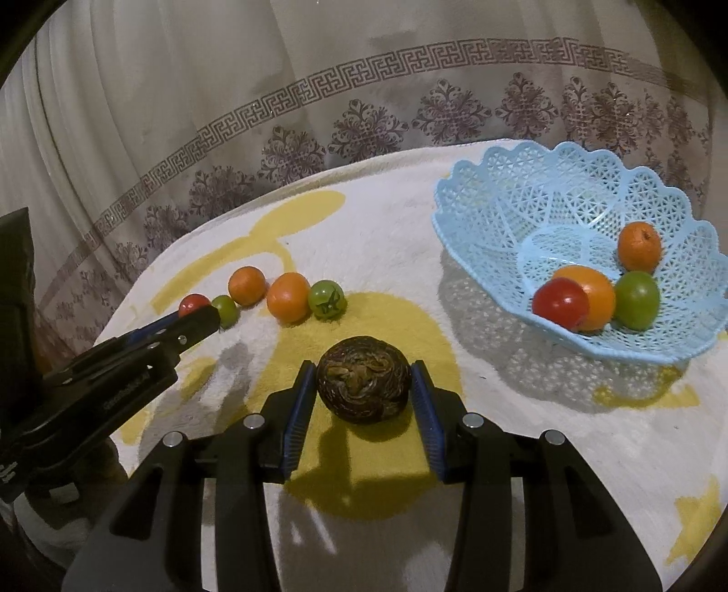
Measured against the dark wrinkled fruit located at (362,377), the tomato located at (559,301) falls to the right in the image.
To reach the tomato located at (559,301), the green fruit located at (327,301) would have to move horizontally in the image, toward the right.
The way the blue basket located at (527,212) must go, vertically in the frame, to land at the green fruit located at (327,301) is down.
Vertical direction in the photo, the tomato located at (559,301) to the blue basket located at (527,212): up.
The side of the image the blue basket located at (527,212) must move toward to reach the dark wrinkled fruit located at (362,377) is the left.
